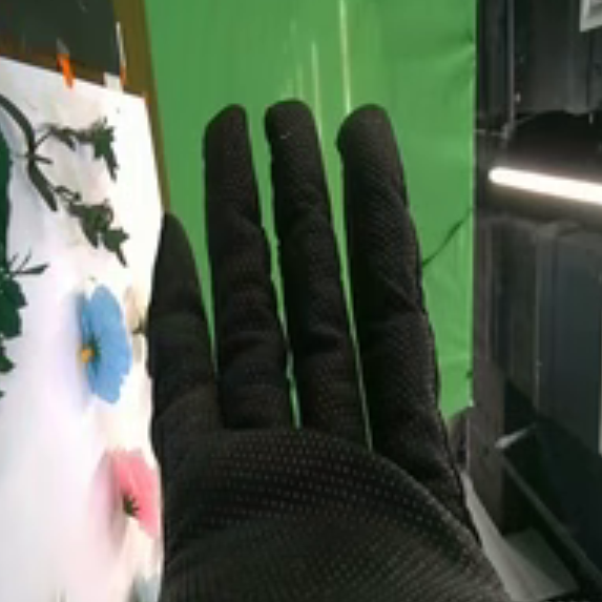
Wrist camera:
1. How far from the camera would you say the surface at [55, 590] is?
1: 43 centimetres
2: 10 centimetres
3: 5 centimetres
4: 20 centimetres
4
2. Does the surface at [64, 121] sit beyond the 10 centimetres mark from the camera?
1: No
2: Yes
2
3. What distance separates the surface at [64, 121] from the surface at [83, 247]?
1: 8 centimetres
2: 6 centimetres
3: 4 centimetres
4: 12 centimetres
2
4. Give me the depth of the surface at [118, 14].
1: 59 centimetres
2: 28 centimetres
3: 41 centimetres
3
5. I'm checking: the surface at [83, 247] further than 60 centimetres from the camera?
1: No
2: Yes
1
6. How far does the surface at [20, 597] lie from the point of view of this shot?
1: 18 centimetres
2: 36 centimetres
1
